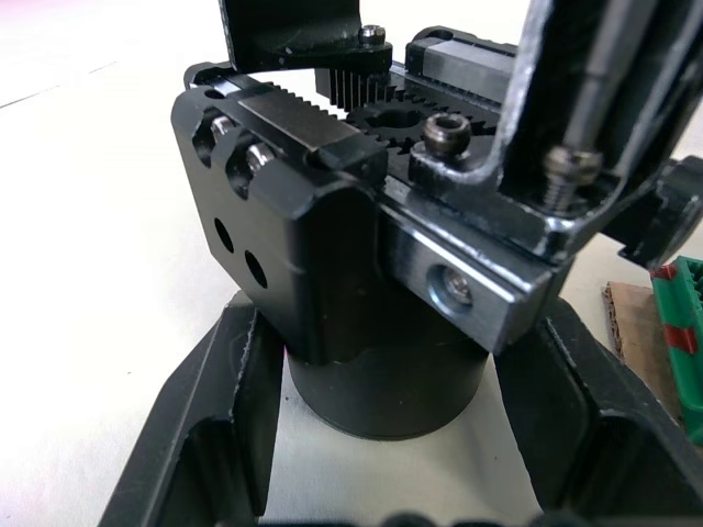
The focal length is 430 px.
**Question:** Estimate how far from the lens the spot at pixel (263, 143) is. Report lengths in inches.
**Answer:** 2.4 in

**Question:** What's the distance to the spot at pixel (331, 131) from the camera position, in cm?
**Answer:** 6.0 cm

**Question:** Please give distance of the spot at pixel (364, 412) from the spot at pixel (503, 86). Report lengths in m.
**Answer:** 0.063 m

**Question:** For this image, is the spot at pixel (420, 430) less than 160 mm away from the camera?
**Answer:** yes

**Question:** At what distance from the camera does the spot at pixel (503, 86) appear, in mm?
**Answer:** 69 mm

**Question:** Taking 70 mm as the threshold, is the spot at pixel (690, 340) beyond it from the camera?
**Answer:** yes

